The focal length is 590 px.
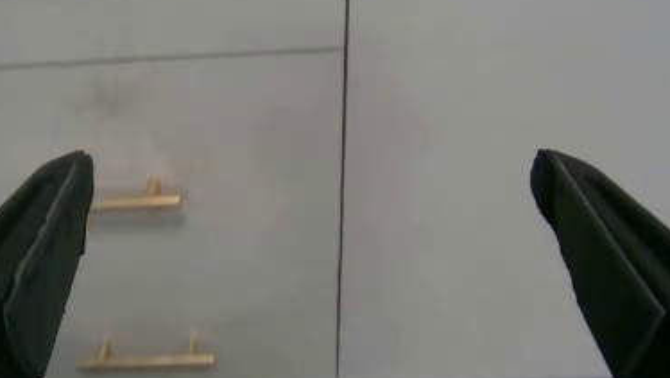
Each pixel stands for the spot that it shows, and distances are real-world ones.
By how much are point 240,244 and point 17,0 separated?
0.288 metres

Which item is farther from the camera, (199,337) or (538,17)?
(199,337)

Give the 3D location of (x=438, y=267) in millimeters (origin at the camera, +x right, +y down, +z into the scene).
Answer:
(103, 81, 614)

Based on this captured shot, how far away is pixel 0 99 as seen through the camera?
0.409 m

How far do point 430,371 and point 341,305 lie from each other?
206mm

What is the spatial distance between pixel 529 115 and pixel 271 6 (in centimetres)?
23.1

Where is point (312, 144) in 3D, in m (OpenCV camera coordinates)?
(-0.020, -0.037, 0.480)

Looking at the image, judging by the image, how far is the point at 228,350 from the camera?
0.681 metres

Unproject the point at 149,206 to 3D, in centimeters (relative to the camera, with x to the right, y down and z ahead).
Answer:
(-16.0, 1.5, 48.8)

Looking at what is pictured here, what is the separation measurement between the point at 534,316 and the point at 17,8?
2.016ft

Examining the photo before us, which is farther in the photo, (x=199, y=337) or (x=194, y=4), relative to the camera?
(x=199, y=337)

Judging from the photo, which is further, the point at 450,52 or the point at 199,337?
the point at 199,337

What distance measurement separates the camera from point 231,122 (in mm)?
453

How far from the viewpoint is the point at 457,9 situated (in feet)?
1.358

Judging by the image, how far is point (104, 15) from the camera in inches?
14.84

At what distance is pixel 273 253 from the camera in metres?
0.568

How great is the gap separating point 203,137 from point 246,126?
3.6 centimetres

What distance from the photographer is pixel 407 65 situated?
440 mm

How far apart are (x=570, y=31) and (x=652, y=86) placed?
99 mm

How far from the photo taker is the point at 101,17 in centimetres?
37.8

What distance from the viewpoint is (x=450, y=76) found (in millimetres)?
453
